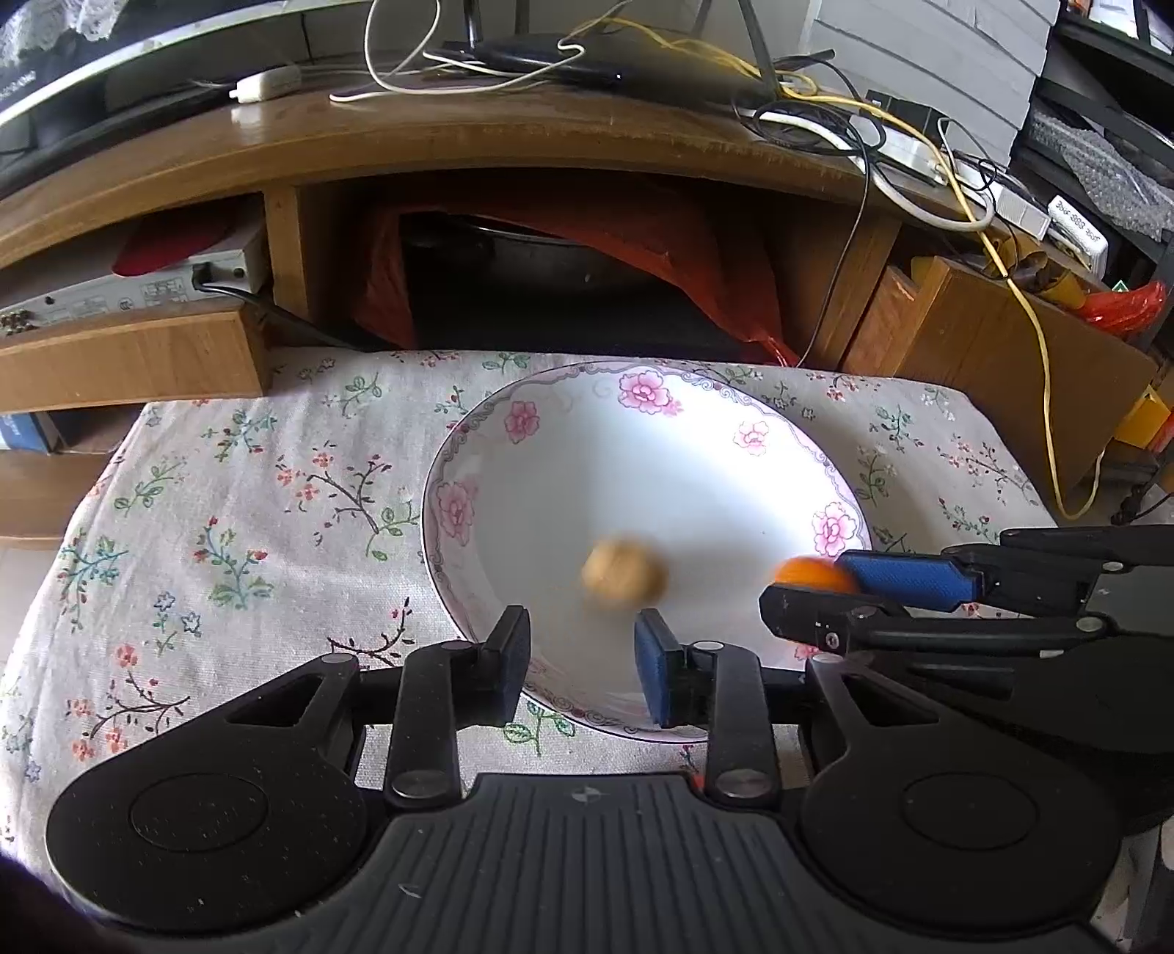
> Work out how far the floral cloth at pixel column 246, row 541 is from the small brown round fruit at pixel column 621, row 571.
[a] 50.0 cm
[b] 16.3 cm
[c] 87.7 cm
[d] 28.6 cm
[b] 16.3 cm
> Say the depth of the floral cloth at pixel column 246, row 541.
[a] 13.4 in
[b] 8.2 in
[b] 8.2 in
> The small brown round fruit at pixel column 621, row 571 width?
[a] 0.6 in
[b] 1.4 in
[b] 1.4 in
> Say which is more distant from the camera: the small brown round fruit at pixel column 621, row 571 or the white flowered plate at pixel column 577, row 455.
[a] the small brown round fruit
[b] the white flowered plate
[b] the white flowered plate
